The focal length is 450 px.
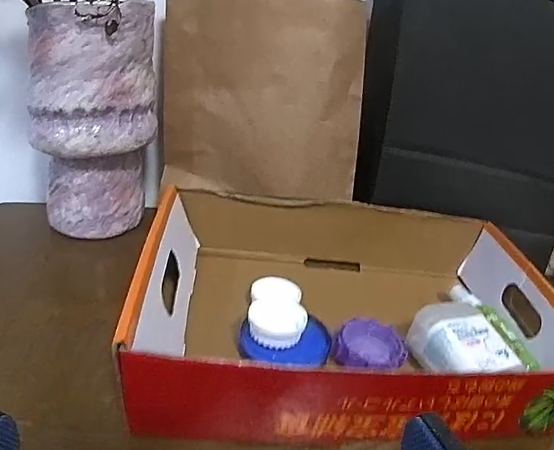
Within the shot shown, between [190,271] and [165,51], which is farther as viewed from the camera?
[165,51]

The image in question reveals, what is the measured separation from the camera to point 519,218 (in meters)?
0.46

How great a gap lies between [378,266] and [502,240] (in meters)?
0.13

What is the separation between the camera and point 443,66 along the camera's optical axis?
15.44 inches

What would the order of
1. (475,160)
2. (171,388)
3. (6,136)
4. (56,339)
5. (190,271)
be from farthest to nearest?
(6,136) → (475,160) → (190,271) → (56,339) → (171,388)

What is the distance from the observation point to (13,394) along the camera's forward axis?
0.24 m

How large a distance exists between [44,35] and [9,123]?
0.19 meters

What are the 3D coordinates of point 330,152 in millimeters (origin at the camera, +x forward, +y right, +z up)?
(454, 55, 73)

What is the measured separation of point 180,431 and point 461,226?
1.117ft

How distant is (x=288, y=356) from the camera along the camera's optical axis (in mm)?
295

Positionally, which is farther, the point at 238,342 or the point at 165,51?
the point at 165,51

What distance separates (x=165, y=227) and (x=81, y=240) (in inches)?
5.81

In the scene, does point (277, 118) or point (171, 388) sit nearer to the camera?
point (171, 388)

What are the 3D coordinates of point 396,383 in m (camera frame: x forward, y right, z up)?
(0.222, 0.064, -0.080)

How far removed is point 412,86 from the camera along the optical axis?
1.304ft

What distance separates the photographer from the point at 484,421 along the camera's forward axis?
0.25m

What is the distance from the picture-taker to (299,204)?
418mm

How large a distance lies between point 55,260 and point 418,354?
1.079 feet

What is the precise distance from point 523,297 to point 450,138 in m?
0.16

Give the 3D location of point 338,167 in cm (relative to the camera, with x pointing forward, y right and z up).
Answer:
(46.0, 6.3, 5.9)

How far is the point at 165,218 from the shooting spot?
0.34 metres

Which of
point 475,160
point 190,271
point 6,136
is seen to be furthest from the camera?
point 6,136

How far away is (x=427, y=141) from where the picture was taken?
1.375 ft
